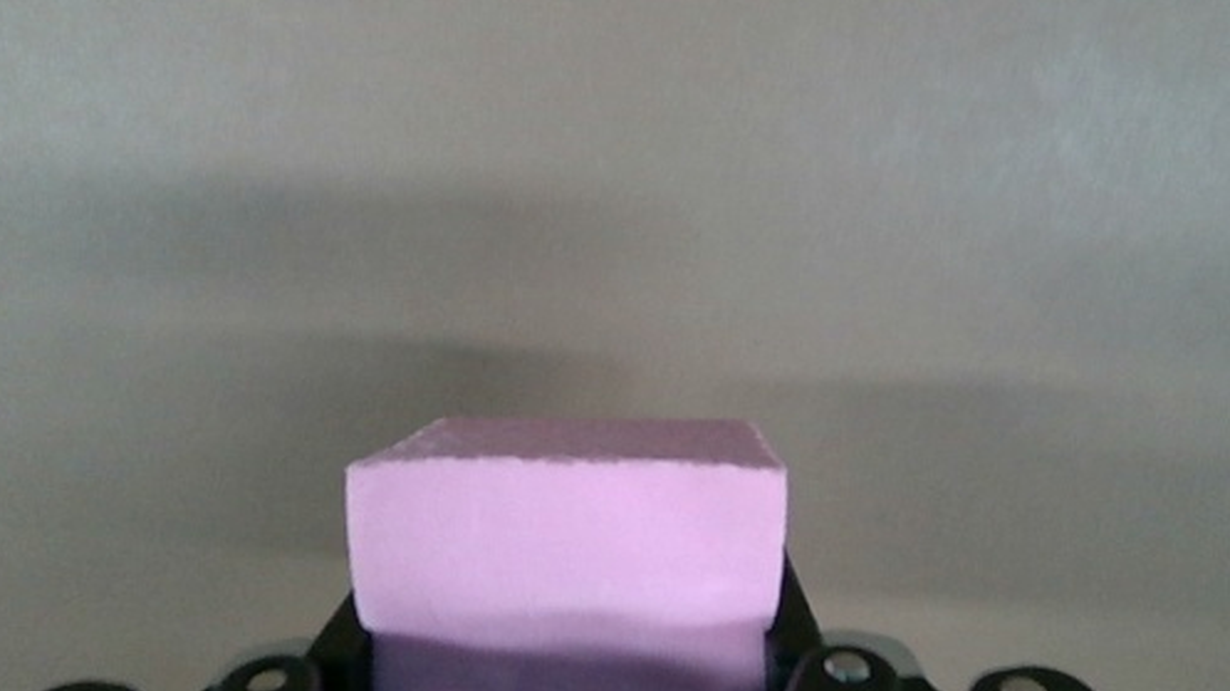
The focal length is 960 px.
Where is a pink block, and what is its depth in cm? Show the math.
Location: (567, 580)
Opposite edges: (362, 616), (770, 616)
Apparent size = 770 - 362 = 408 px
Real size ≈ 5.3 cm
Distance from the camera = focal length * real size / apparent size = 960 * 5.3 / 408 = 12.5 cm
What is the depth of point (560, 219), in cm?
28.7
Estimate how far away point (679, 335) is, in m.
0.287
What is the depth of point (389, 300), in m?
0.291
